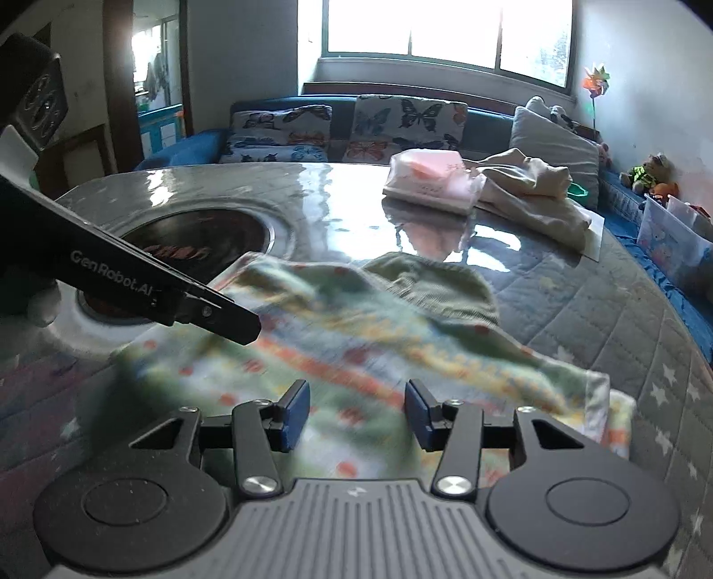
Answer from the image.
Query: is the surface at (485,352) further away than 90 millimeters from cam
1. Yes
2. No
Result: 1. Yes
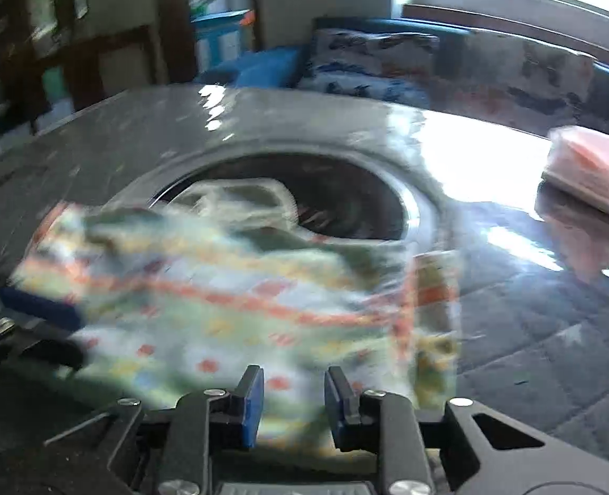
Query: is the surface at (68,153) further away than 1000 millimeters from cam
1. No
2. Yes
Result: 1. No
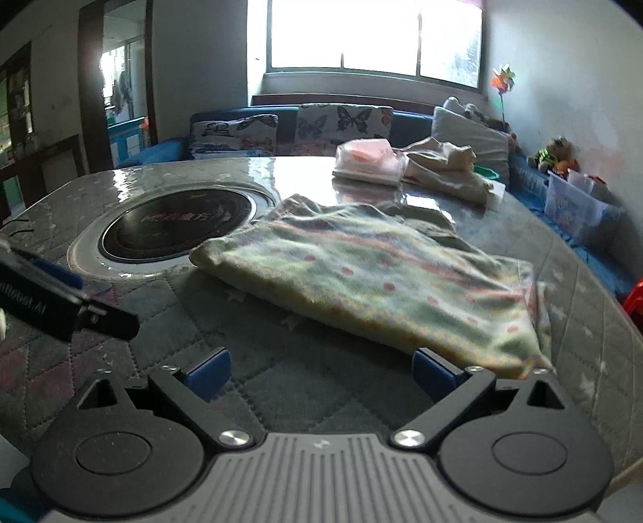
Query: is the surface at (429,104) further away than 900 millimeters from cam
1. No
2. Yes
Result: 2. Yes
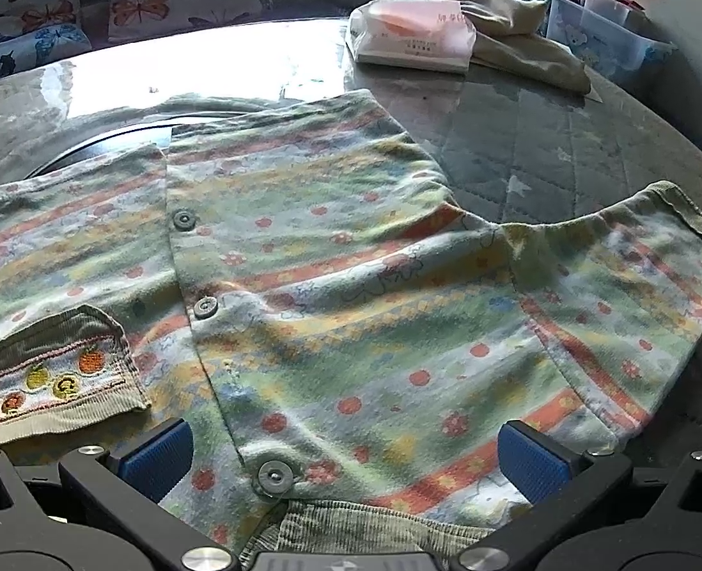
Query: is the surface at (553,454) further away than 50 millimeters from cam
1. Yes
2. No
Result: 1. Yes
